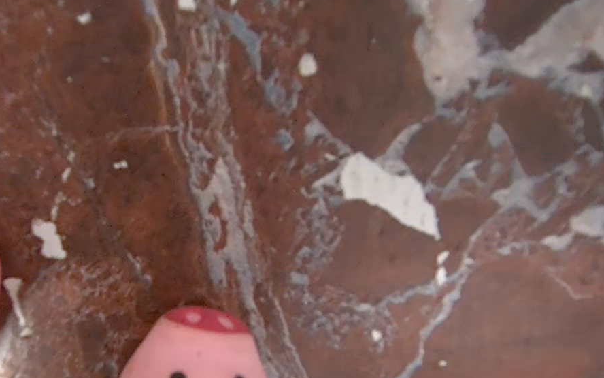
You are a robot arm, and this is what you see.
(1) Distance from the spot at pixel (143, 53) to the worktop at pixel (459, 321)? I need it in millimeters. Leave out the unit.
Solution: 92
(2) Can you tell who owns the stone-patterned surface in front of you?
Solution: No, I can't tell who owns it from a photo.
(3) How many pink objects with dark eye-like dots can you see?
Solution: Just one.
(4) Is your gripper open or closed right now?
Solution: I can't tell for sure, because my gripper isn't clearly visible in this view.
(5) In this picture, how far from the camera is the worktop at pixel (459, 321)? I need it in millimeters. Leave out the unit.
Solution: 121
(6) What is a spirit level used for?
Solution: It is used to check whether a surface is perfectly horizontal or vertical.
